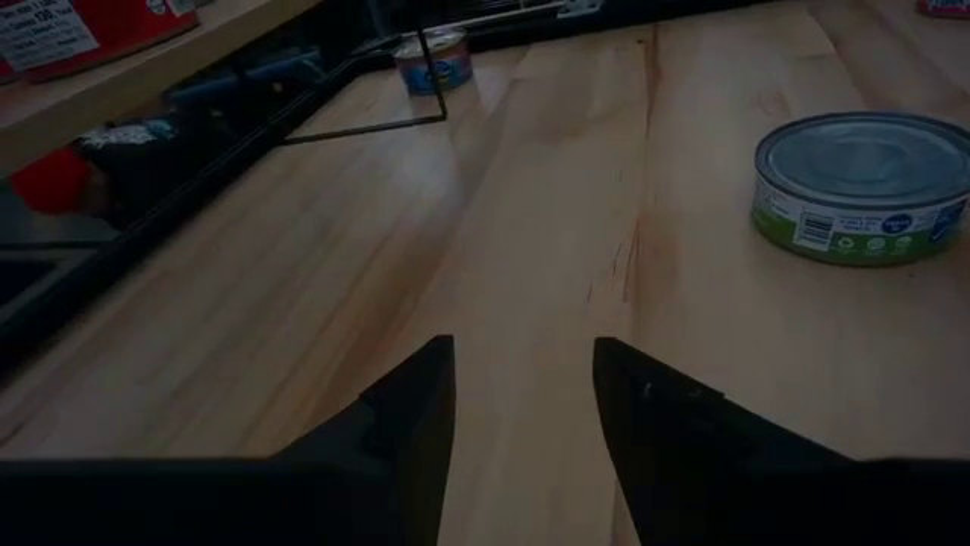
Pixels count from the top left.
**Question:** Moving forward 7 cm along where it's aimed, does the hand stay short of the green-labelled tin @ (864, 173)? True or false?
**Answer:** true

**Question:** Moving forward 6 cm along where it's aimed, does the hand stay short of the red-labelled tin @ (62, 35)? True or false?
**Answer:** true

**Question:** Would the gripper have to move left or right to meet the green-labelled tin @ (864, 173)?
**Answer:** right

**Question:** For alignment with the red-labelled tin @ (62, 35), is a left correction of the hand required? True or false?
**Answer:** true

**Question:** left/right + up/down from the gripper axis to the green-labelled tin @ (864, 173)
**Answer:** right: 15.2 cm, up: 2.6 cm

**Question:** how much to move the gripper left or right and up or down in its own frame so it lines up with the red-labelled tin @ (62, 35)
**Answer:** left: 18.5 cm, up: 8.0 cm

